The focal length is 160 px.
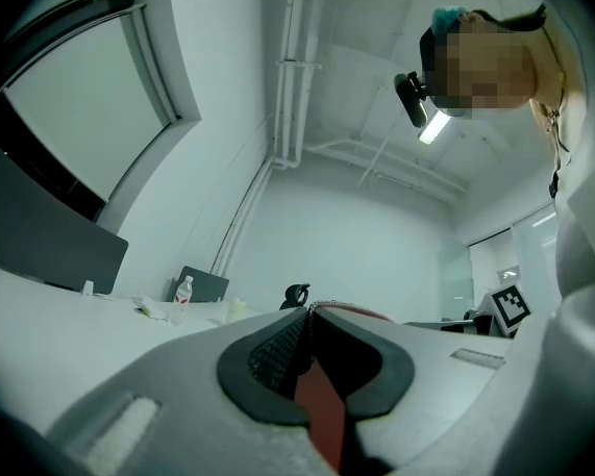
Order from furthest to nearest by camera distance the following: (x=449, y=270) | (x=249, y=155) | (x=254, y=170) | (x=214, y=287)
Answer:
(x=449, y=270), (x=254, y=170), (x=249, y=155), (x=214, y=287)

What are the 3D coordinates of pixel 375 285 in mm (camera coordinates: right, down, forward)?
(1032, 647, 1913)

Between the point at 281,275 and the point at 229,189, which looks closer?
the point at 229,189

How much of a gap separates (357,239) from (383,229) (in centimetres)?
50.2

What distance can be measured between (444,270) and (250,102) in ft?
11.71

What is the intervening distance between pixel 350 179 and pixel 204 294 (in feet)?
8.43

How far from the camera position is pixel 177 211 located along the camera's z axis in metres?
0.81

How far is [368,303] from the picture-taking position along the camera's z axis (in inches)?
72.05

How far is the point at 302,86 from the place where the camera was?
1143 millimetres

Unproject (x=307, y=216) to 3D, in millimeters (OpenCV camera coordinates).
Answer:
(142, -302, 2136)

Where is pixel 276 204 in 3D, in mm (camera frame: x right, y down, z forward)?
(-290, -462, 2137)

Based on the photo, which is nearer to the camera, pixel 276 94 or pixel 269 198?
pixel 276 94

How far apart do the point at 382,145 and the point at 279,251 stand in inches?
74.53

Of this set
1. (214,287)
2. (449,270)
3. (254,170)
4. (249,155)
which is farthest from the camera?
(449,270)

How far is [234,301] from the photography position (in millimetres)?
797

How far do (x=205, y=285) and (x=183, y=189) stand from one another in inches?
29.59

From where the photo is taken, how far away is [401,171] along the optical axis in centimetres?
222.8

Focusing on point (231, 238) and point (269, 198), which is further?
point (269, 198)

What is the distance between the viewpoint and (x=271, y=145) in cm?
199.0

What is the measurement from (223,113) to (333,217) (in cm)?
177.8

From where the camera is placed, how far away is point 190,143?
0.71 m

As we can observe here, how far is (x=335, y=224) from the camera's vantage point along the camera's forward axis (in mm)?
2144

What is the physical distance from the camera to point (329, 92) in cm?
165.1
